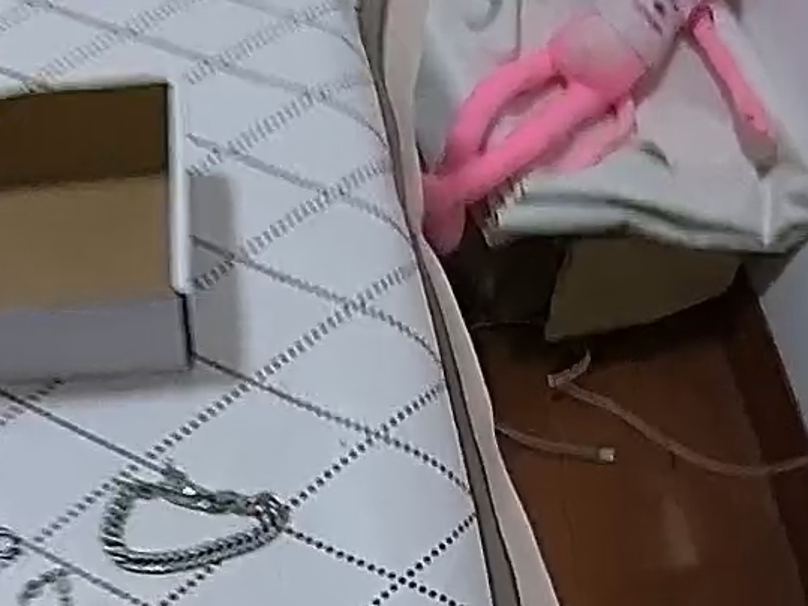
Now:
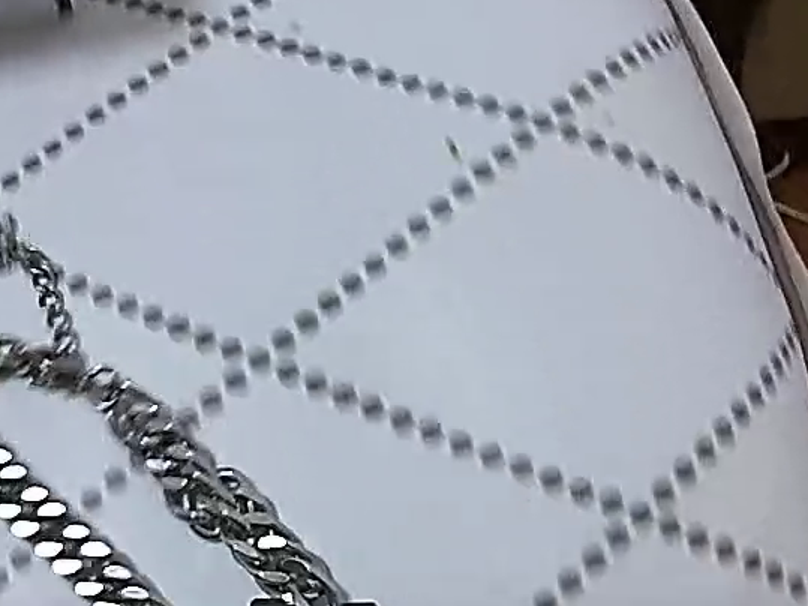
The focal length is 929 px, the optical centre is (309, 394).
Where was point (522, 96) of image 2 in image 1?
[371, 424]
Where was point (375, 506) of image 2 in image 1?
[309, 574]
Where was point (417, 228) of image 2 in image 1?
[327, 475]
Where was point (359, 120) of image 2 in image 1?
[307, 430]
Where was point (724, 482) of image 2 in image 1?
[433, 570]
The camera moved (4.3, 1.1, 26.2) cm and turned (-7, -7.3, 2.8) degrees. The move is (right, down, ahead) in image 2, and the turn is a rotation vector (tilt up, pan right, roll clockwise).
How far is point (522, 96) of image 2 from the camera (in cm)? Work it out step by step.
Match in image 1: (371, 424)
Lens distortion: too large to triangulate
Depth ~ 15.4 cm
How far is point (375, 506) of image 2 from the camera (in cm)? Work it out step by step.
Match in image 1: (309, 574)
Lens distortion: small
Without the rotation = (309, 574) rotated by (7, 7.3, -2.8) degrees = (433, 456)
Parallax in x = 433 - 375 = 58 px
Pixels from centre = 433 - 309 = 124 px
Depth = (focal length * move right - pixels from centre * move ahead) / parallax = (929 * 4.3 - 124 * 26.2) / 58 = (3994.7 - 3248.8) / 58 = 745.9 / 58 = 12.9 cm
